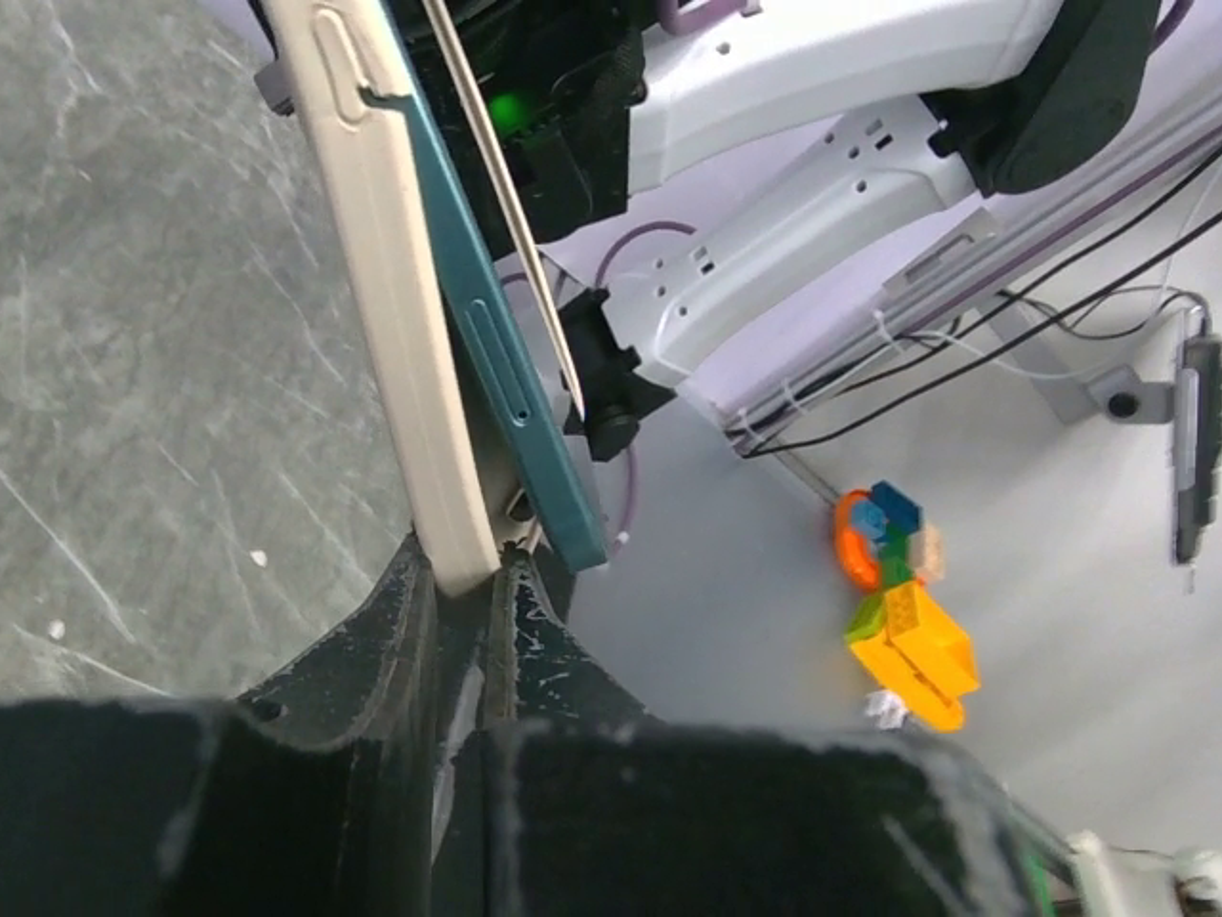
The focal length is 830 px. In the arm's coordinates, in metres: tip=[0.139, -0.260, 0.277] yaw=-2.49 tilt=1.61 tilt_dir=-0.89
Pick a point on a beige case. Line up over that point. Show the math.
Beige case: at (443, 478)
Going straight down, the gripper lands at: (58, 882)
Offset right in the picture ≈ -0.021 m (measured in the arm's xy plane; from this camera angle, the point appears right of the landing spot)
Offset up in the picture ≈ -0.006 m (measured in the arm's xy plane; from this camera angle, the point appears above the landing spot)
Picture right, in the arm's axes = (cos(yaw), sin(yaw)) = (cos(-2.49), sin(-2.49)) = (-0.795, -0.606)
Picture up, in the arm's axes = (-sin(yaw), cos(yaw)) = (0.606, -0.795)
Move = offset right · picture right + offset up · picture up = -0.021 · (-0.795, -0.606) + (-0.006) · (0.606, -0.795) = (0.013, 0.017) m
Target = tip + move = (0.139, -0.260) + (0.013, 0.017) = (0.152, -0.243) m
Length of the move = √(0.013² + 0.017²) = 0.021 m
Lined up already (within 0.02 m)? 0.021 ≥ 0.02, so no
